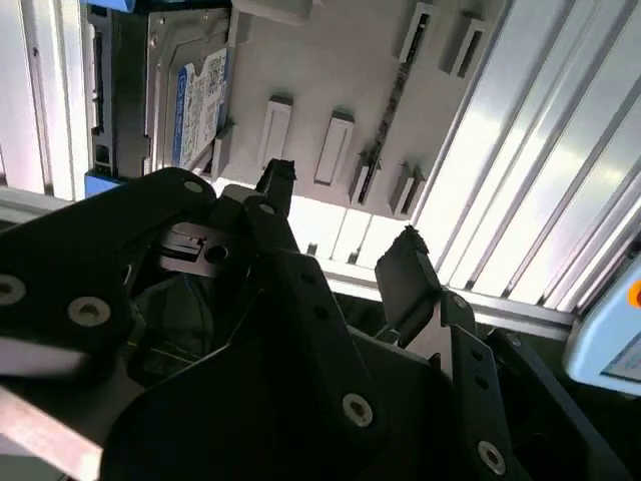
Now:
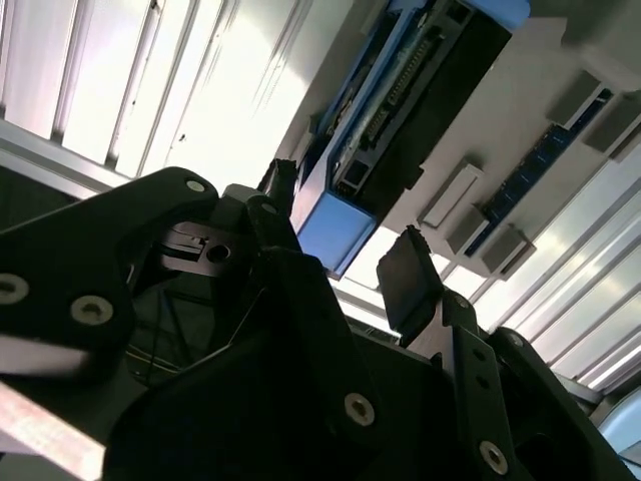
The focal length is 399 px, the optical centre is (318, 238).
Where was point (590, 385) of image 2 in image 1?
[559, 307]
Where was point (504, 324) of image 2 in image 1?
[443, 262]
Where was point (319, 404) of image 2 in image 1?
on the gripper
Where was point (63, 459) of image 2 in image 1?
on the gripper
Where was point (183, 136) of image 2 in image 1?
hidden
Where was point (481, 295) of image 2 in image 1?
hidden
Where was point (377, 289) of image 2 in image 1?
[308, 252]
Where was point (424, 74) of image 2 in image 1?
[105, 65]
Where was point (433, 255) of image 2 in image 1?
[346, 209]
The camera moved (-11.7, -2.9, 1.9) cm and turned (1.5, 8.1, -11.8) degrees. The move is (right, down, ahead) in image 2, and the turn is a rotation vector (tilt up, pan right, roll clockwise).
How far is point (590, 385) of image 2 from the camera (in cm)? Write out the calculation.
Same point in image 1: (559, 307)
Lens distortion: small
Corrected for the turn = (559, 307) rotated by (-1.5, -8.1, 11.8) degrees = (471, 352)
Shift in x = 471 − 590 = -119 px
Pixels from centre = 471 − 318 = 153 px
Depth = (focal length × move right − pixels from centre × move ahead) / shift = (399 × (-11.7) − 153 × 1.9) / (-119) = (-4668.3 − 290.7) / (-119) = -4959 / (-119) = 41.7 cm
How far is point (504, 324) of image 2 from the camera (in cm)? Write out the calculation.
Same point in image 1: (443, 262)
Lens distortion: small
Corrected for the turn = (443, 262) rotated by (-1.5, -8.1, 11.8) degrees = (376, 290)
Shift in x = 376 − 504 = -128 px
Pixels from centre = 376 − 318 = 58 px
Depth = (focal length × move right − pixels from centre × move ahead) / shift = (399 × (-11.7) − 58 × 1.9) / (-128) = (-4668.3 − 110.2) / (-128) = -4778.5 / (-128) = 37.3 cm
